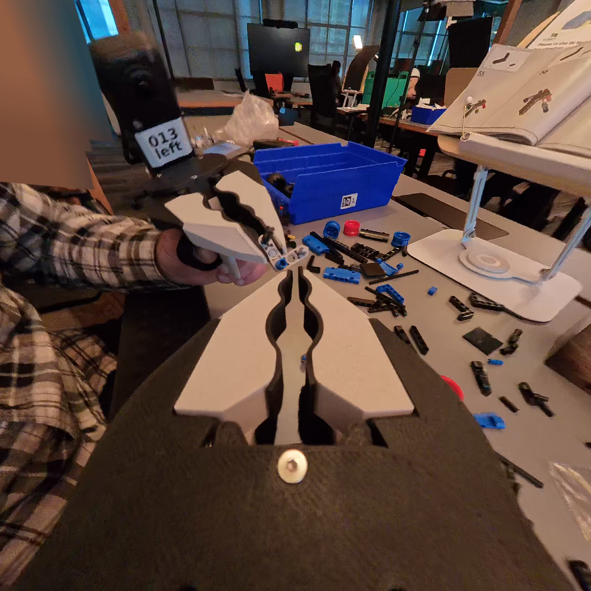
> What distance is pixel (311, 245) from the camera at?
around 450 mm
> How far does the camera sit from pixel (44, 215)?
around 276 mm
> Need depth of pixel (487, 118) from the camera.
around 346 mm
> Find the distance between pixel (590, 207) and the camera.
around 277 mm
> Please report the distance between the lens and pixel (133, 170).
around 3111 mm
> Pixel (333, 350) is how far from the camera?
around 81 mm
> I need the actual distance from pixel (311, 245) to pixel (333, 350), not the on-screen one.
around 386 mm
